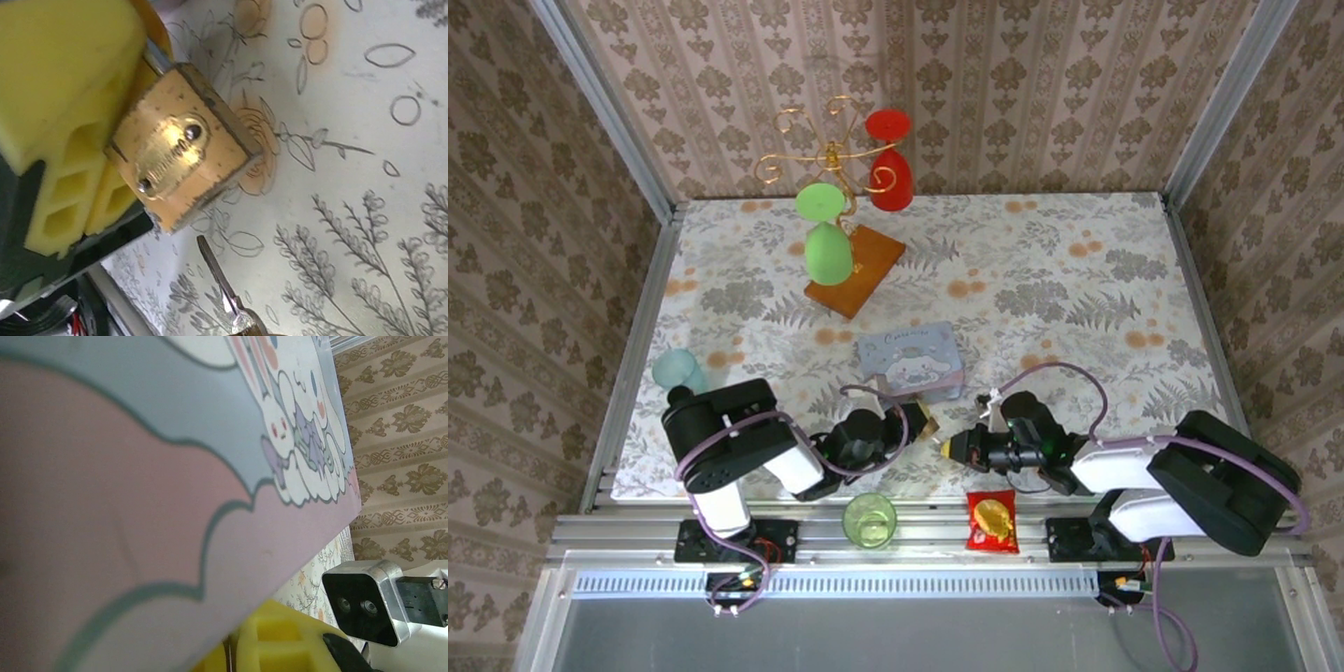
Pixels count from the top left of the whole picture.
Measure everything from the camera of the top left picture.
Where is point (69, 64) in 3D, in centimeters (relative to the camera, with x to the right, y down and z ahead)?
(-3.0, -2.0, 8.6)

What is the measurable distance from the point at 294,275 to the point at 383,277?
0.03 metres

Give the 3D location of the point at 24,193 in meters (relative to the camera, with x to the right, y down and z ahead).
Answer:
(-0.040, 0.005, 0.087)

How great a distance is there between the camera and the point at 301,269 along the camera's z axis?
110 millimetres

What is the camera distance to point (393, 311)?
0.276 ft

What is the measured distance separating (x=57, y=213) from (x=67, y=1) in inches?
1.91

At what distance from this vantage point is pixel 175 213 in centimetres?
9.2

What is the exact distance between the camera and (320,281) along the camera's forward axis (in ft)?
0.34

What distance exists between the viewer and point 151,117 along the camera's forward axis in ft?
0.30

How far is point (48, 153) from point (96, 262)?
6.8 centimetres

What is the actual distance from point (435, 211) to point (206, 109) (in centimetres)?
4.8

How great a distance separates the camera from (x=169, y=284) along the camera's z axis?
7.79 inches

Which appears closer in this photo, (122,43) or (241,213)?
(122,43)

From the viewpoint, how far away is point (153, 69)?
0.09 m

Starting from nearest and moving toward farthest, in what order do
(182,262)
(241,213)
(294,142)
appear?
(294,142), (241,213), (182,262)

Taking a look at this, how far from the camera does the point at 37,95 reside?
8.3 cm

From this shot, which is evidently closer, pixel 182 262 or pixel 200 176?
pixel 200 176

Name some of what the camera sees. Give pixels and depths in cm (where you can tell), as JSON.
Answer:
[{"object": "padlock", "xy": [184, 148], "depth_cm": 8.8}, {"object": "key", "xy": [222, 281]}]
